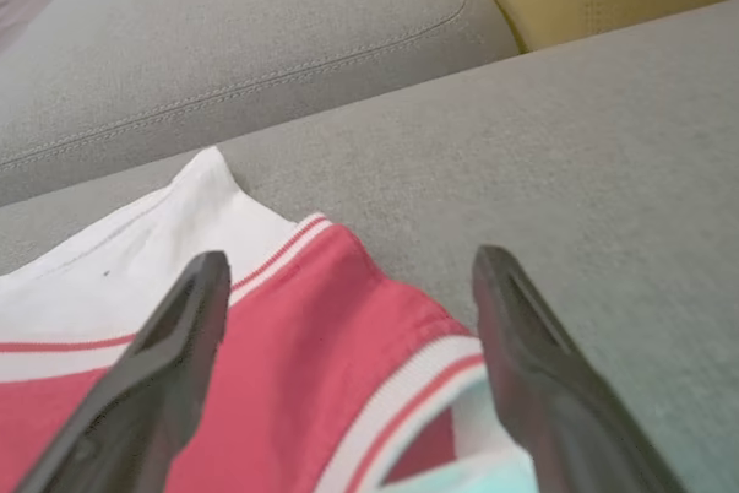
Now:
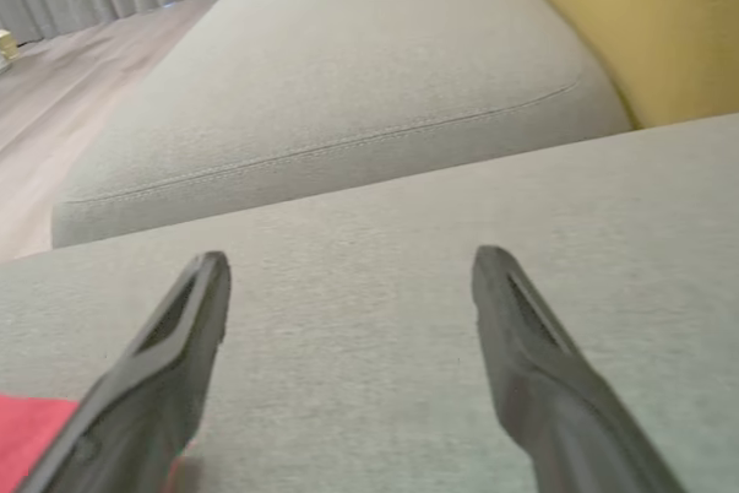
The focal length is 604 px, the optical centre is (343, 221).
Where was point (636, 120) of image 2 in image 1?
[523, 44]
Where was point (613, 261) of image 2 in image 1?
[451, 204]
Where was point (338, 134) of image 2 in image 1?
[210, 85]
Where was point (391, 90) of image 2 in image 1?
[265, 33]
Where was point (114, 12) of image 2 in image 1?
out of view
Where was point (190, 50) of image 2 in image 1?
[61, 6]
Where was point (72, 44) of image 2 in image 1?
out of view
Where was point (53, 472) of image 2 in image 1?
on the gripper
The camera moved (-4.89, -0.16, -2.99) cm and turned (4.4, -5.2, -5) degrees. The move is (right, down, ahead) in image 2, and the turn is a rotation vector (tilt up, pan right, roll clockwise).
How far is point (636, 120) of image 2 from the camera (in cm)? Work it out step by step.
Match in image 1: (523, 44)
Lens distortion: small
Without the rotation = (523, 44) rotated by (-4.4, 5.2, 5) degrees = (594, 107)
Disparity in x = 594 − 636 = -42 px
Pixels from centre = 594 − 343 = 251 px
Depth = (focal length × move right − pixels from centre × move ahead) ÷ disparity = (604 × (-4.89) − 251 × (-2.99)) ÷ (-42) = (-2953.56 − (-750.49)) ÷ (-42) = -2203.07 ÷ (-42) = 52.5 cm
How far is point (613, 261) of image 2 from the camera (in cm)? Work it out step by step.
Match in image 1: (451, 204)
Lens distortion: small
Without the rotation = (451, 204) rotated by (-4.4, 5.2, 5) degrees = (508, 263)
Disparity in x = 508 − 613 = -105 px
Pixels from centre = 508 − 343 = 165 px
Depth = (focal length × move right − pixels from centre × move ahead) ÷ disparity = (604 × (-4.89) − 165 × (-2.99)) ÷ (-105) = (-2953.56 − (-493.35)) ÷ (-105) = -2460.21 ÷ (-105) = 23.4 cm
